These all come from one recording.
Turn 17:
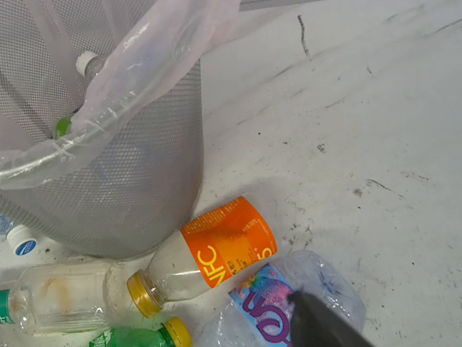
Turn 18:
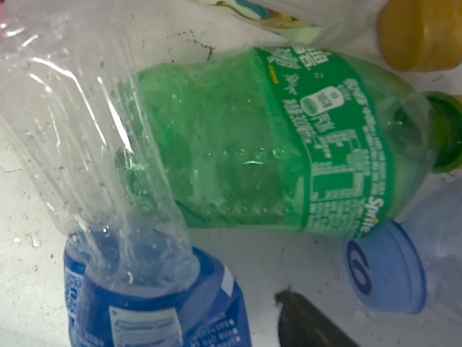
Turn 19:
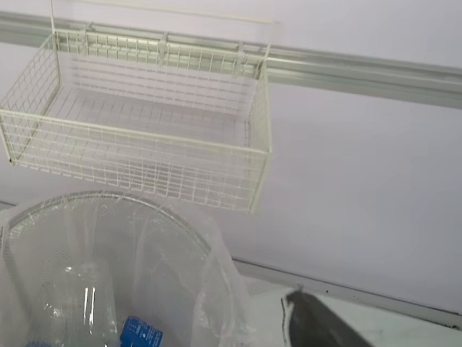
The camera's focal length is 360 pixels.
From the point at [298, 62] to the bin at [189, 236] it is 22 centimetres.
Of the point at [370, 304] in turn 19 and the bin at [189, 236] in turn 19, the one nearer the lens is the bin at [189, 236] in turn 19.
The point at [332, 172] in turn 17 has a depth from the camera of 46 centimetres.
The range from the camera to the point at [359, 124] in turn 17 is 48 centimetres.
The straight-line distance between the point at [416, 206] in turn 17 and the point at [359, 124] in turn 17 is 9 centimetres.
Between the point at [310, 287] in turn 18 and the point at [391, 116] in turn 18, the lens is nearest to the point at [391, 116] in turn 18.
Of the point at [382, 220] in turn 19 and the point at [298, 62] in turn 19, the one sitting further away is the point at [382, 220] in turn 19.
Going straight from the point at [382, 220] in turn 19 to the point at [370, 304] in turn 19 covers 17 centimetres.
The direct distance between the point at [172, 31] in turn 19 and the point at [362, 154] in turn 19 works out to 30 centimetres.
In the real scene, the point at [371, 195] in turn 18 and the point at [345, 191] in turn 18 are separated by 1 centimetre, point to point.
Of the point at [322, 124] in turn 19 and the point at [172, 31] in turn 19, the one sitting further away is the point at [322, 124] in turn 19.
